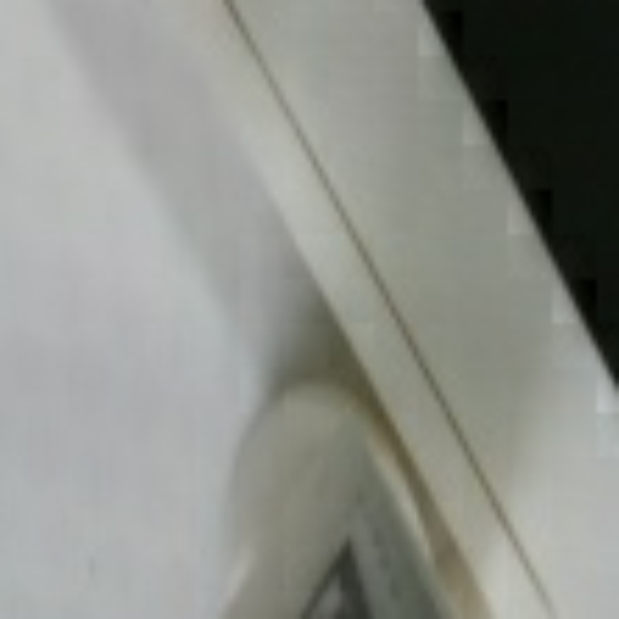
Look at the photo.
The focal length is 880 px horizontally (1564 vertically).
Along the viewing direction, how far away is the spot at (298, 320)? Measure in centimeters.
About 15.6 centimeters.

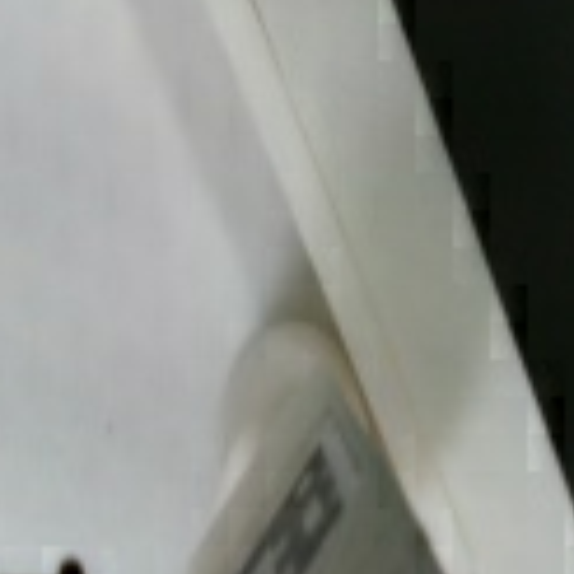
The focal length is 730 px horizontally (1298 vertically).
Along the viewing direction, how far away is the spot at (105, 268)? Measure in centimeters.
About 15.9 centimeters.

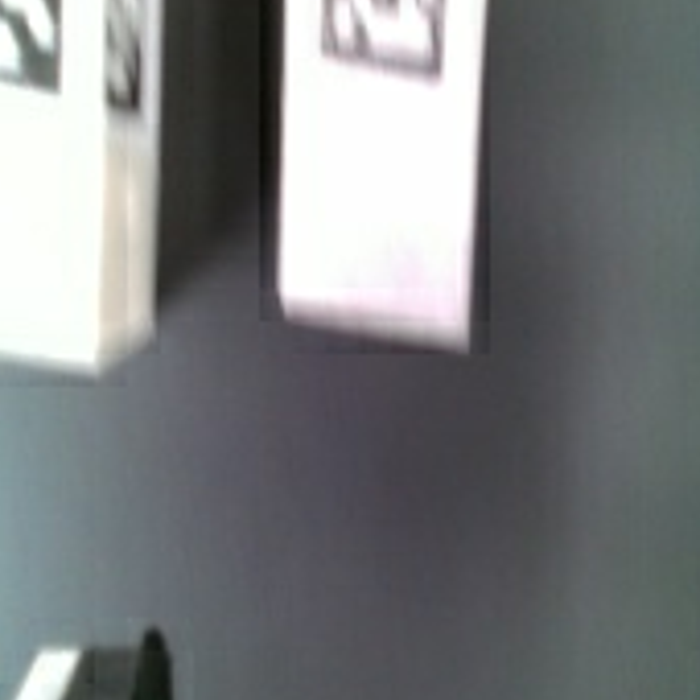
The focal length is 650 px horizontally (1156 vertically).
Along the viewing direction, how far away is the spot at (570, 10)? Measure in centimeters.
About 13.8 centimeters.

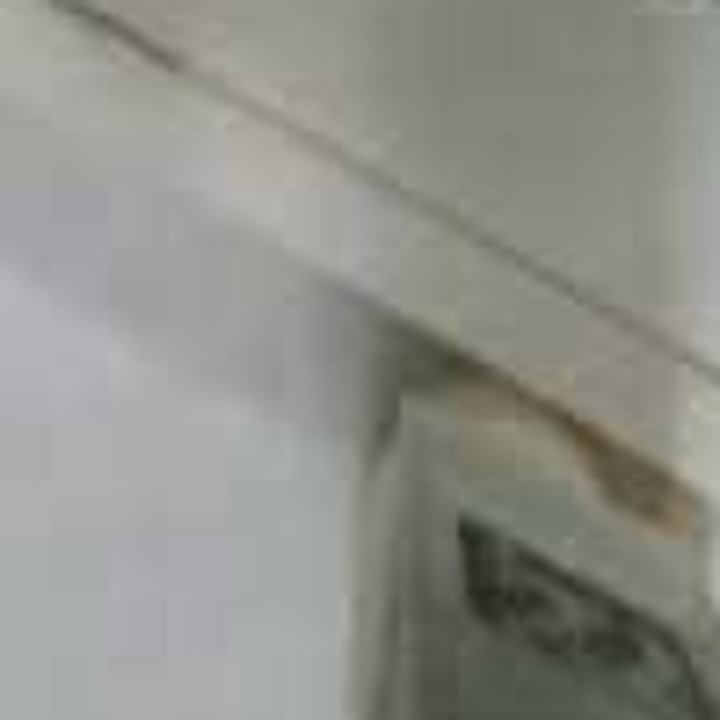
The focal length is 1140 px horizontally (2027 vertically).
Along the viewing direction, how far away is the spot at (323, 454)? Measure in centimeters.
About 13.5 centimeters.

